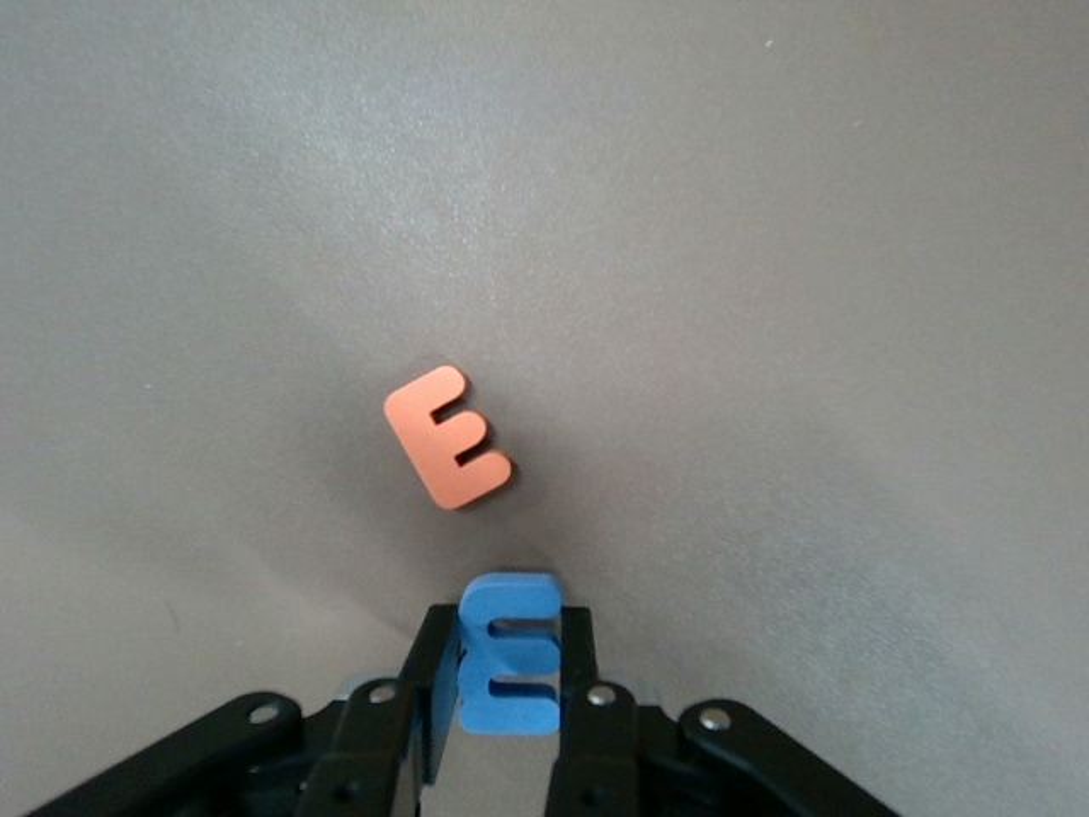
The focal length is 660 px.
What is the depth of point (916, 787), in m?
0.175
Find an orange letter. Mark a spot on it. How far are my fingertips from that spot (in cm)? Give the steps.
Where the fingertips would meet: at (508, 665), depth ≈ 16.4 cm
Orange letter: at (433, 443), depth ≈ 15.6 cm
Forward = object depth - fingertip depth = 15.6 - 16.4 = -0.8 cm
Right of the fingertips ≈ -1.7 cm
Down from the fingertips ≈ -5.6 cm
Straight-line distance = √(forward² + right² + down²) = √((-0.8)² + (-1.7)² + (-5.6)²) = 5.9 cm
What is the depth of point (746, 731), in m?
0.106
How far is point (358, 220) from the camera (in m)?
0.158
